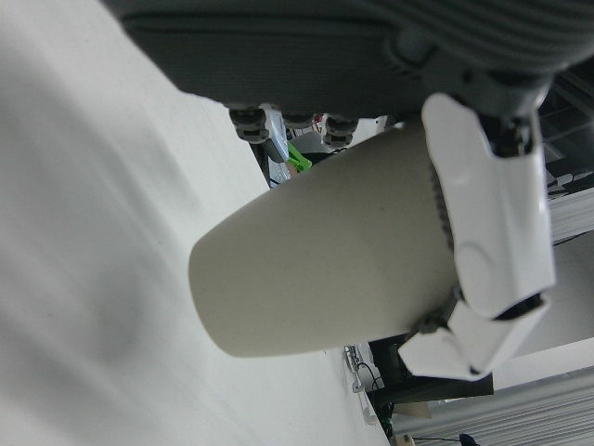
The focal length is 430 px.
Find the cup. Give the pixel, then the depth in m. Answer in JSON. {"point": [325, 280], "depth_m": 0.13}
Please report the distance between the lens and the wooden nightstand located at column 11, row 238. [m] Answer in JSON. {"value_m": null}
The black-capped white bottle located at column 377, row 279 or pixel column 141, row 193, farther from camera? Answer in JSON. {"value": null}
